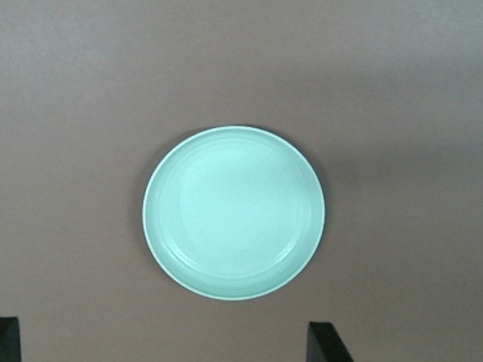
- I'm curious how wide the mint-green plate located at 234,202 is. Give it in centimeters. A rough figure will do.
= 20
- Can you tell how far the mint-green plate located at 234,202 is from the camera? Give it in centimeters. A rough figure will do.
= 56
